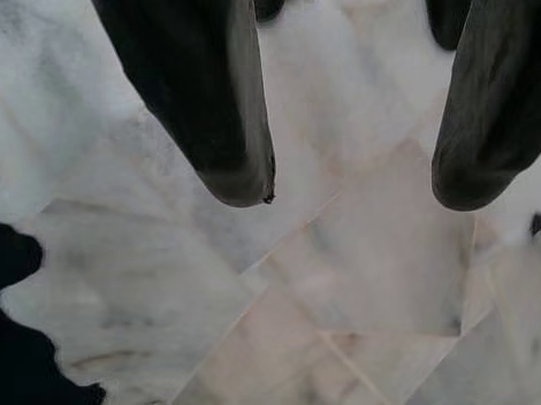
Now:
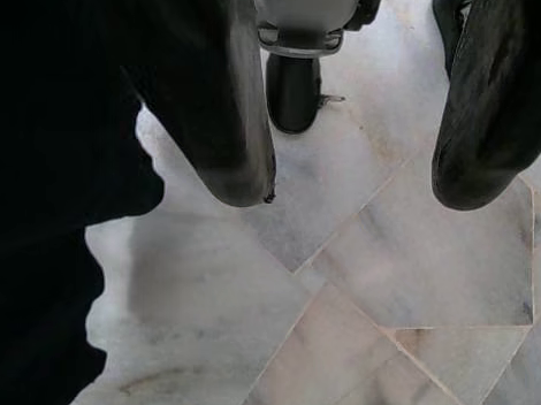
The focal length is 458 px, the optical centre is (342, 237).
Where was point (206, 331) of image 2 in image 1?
[155, 321]
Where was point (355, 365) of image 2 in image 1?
[291, 360]
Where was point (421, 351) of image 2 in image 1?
[354, 353]
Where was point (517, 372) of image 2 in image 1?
[441, 377]
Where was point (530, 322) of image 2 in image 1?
[457, 335]
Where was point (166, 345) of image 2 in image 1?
[117, 331]
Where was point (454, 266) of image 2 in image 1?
[391, 280]
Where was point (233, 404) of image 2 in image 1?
[176, 385]
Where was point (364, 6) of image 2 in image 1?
moved
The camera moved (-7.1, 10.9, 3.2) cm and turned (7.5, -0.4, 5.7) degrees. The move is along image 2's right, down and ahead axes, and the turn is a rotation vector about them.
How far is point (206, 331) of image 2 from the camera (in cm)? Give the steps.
Match in image 1: (155, 321)
Lens distortion: small
Corrected for the turn = (155, 321) rotated by (-7.5, 0.4, -5.7) degrees = (165, 403)
Parallax in y = 403 - 331 = 72 px
Pixels from centre = 403 - 237 = 166 px
Depth = (focal length · move down - pixels from centre · move ahead) / parallax = (458 · 10.9 - 166 · 3.2) / 72 = (4992.2 - 531.2) / 72 = 4461 / 72 = 62.0 cm
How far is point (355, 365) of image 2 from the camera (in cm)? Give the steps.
Match in image 1: (291, 360)
Lens distortion: small
Corrected for the turn = (291, 360) rotated by (-7.5, 0.4, -5.7) degrees = (308, 431)
Parallax in y = 431 - 365 = 66 px
Pixels from centre = 431 - 237 = 194 px
Depth = (focal length · move down - pixels from centre · move ahead) / parallax = (458 · 10.9 - 194 · 3.2) / 66 = (4992.2 - 620.8) / 66 = 4371.4 / 66 = 66.2 cm
